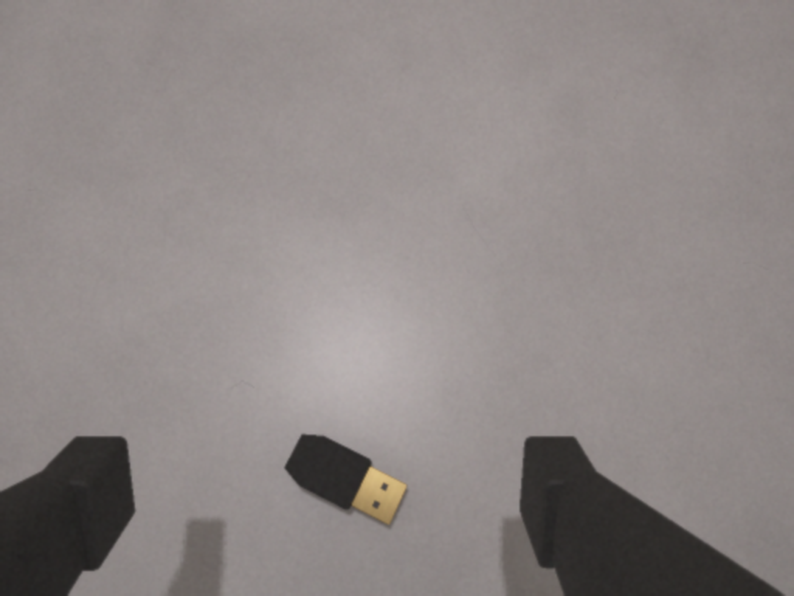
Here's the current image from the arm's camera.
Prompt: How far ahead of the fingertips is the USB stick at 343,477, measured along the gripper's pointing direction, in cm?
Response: 4.9 centimetres

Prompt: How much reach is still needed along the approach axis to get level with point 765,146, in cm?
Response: 11.4 centimetres

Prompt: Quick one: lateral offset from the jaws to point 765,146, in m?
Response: 0.145 metres to the right

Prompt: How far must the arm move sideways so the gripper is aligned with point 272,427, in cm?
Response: 2.3 centimetres to the left

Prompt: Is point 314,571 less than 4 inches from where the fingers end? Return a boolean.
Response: True

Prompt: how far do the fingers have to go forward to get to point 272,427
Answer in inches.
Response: 2.5 inches

